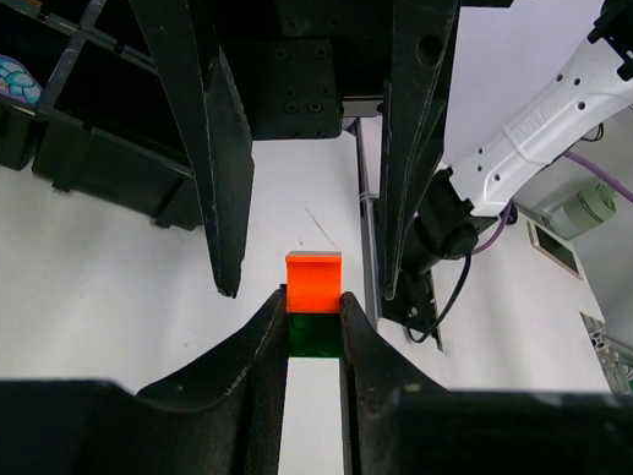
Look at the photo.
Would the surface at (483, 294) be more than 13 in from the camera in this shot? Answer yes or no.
Yes.
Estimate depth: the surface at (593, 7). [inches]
26.2 in.
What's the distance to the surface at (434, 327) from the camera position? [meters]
0.580 m.
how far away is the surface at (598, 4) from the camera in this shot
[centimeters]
66.1 cm.
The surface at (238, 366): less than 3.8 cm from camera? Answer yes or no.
No.
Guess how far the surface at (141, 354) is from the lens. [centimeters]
37.9 cm.
